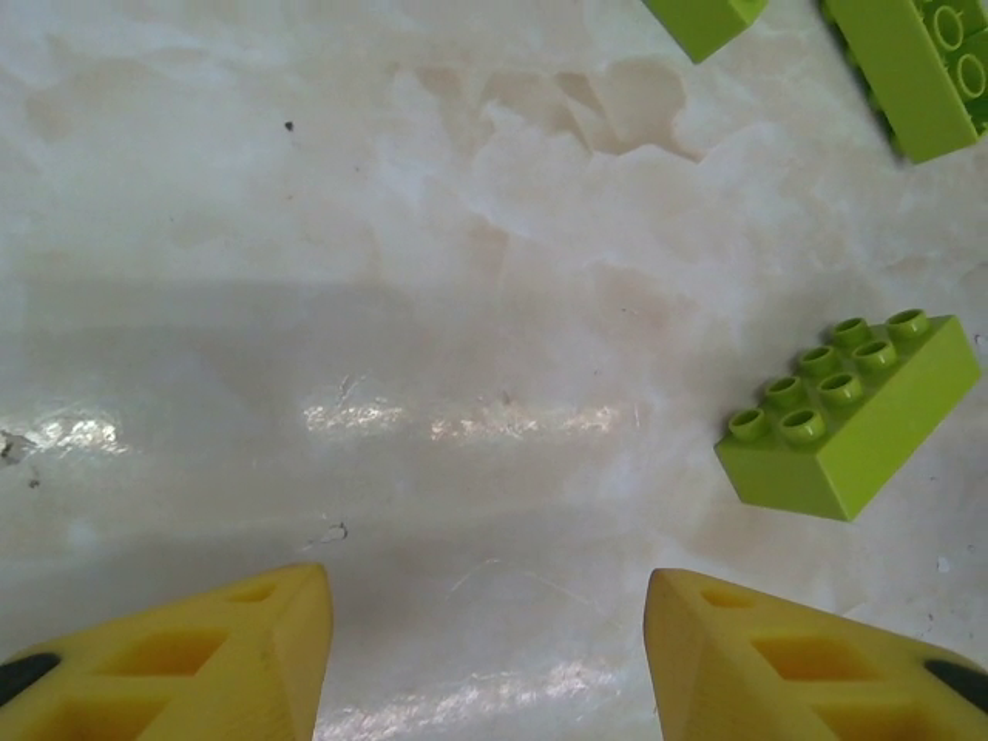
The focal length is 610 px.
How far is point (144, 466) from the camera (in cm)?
11.1
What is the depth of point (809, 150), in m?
0.183
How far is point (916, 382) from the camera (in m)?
0.148
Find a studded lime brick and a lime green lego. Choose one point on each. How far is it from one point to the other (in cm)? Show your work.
Studded lime brick: pixel (701, 27), depth ≈ 15.8 cm
Lime green lego: pixel (835, 425), depth ≈ 13.9 cm
Offset in the image plane ≈ 10.6 cm
Depth offset = 15.8 − 13.9 = 1.9 cm
Straight-line distance = √(offset in the image plane² + depth offset²) = √(10.6² + 1.9²) = 10.8 cm
